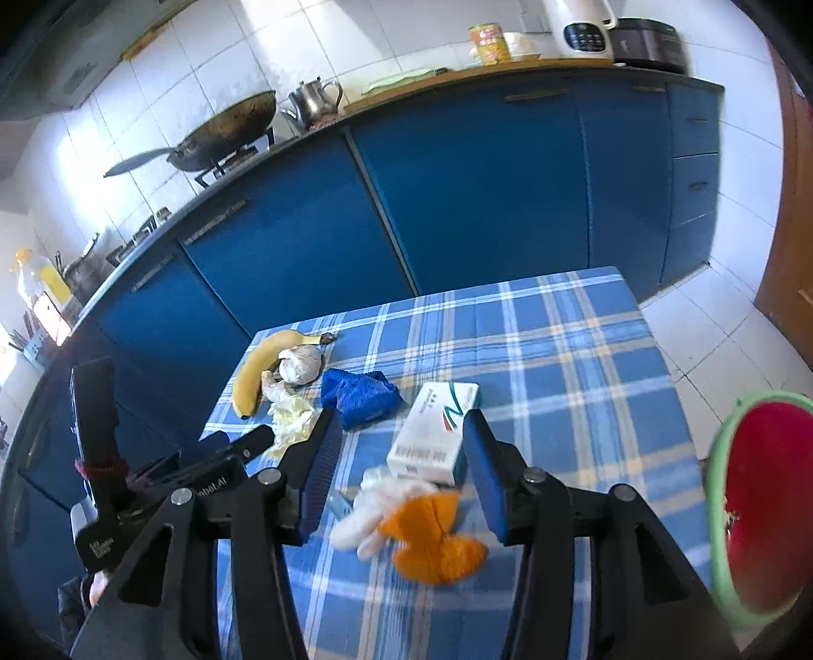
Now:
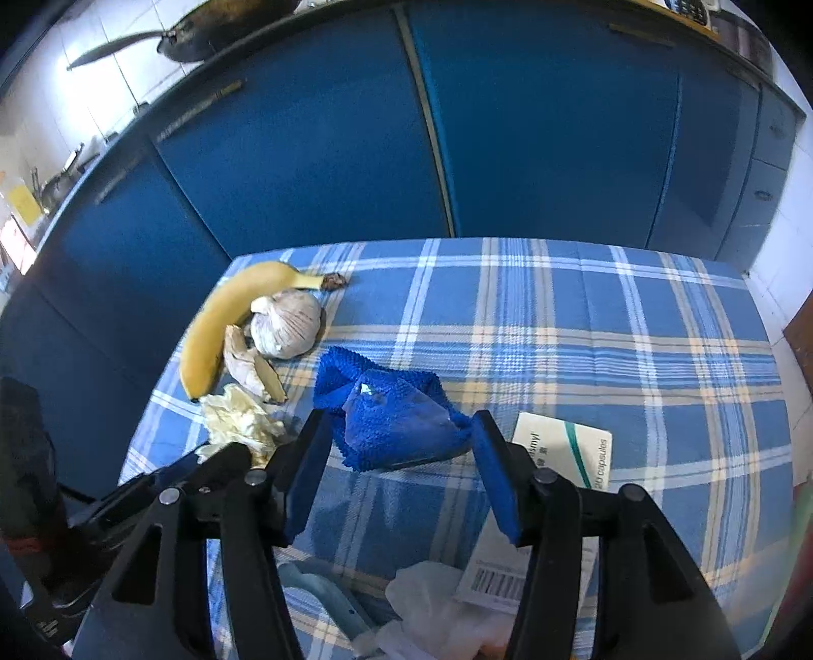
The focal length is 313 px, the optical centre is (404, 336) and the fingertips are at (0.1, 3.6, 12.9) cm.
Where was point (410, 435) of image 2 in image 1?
[369, 400]
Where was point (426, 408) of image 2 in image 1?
[377, 386]
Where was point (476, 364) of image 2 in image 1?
[408, 368]
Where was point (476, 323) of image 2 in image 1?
[408, 347]
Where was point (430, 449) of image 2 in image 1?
[380, 407]
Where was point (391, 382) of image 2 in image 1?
[360, 378]
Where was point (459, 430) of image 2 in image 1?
[394, 394]
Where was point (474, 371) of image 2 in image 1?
[407, 371]
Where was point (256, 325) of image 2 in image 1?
[283, 366]
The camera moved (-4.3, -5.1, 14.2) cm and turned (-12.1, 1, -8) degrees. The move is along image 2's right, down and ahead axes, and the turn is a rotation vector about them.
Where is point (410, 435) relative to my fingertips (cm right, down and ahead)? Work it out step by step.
Match in image 1: (369, 400)
Lens distortion: small
Without the rotation = (369, 400) rotated by (12.1, -1, 8) degrees = (360, 328)
Disparity in y = 328 - 435 = -107 px
Pixels from centre = 328 - 336 = -8 px
Depth = (focal length * move down - pixels from centre * move ahead) / disparity = (313 * (-5.1) - (-8) * 14.2) / (-107) = (-1596.3 - (-113.6)) / (-107) = -1482.7 / (-107) = 13.9 cm
Right of the camera ~ 0.3 cm
Down from the camera ~ 4.6 cm
Offset = (right, down, depth) - fingertips = (0.3, 4.6, 13.9) - (0.1, 3.6, 12.9) = (0.2, 1.0, 1.0) cm
Between the fingers? maybe
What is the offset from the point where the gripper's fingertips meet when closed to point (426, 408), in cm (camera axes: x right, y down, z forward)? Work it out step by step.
Match in image 1: (377, 386)
Lens distortion: small
Without the rotation = (377, 386) rotated by (12.1, -1, 8) degrees = (370, 315)
Disparity in y = 315 - 408 = -93 px
Pixels from centre = 315 - 336 = -21 px
Depth = (focal length * move down - pixels from centre * move ahead) / disparity = (313 * (-5.1) - (-21) * 14.2) / (-93) = (-1596.3 - (-298.2)) / (-93) = -1298.1 / (-93) = 14.0 cm
Right of the camera = (x - centre x) * depth / focal length = (426 - 404) * 14.0 / 313 = 1.0 cm
Down from the camera = (y - centre y) * depth / focal length = (408 - 336) * 14.0 / 313 = 3.2 cm
Offset = (right, down, depth) - fingertips = (1.0, 3.2, 14.0) - (0.1, 3.6, 12.9) = (0.9, -0.4, 1.1) cm
Between the fingers? maybe
